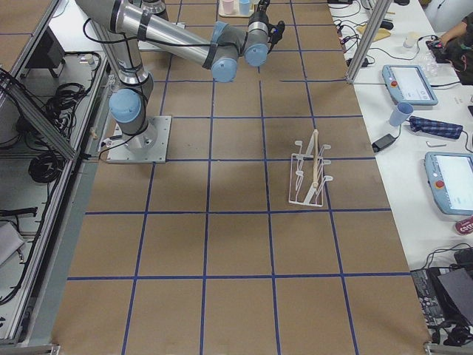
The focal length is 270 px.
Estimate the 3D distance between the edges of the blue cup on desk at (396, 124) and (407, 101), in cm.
12.4
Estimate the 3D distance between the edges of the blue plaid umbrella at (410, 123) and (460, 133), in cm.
23.4
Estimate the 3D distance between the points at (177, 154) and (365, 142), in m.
0.840
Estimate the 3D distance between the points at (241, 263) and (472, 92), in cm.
154.5
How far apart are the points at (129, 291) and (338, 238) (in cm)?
76.0
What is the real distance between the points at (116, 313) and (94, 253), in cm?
22.6
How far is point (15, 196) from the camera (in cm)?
182.2
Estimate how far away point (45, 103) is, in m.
2.188
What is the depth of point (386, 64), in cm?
154.5
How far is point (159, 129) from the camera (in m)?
1.243
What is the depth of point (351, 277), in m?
0.938
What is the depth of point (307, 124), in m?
1.271
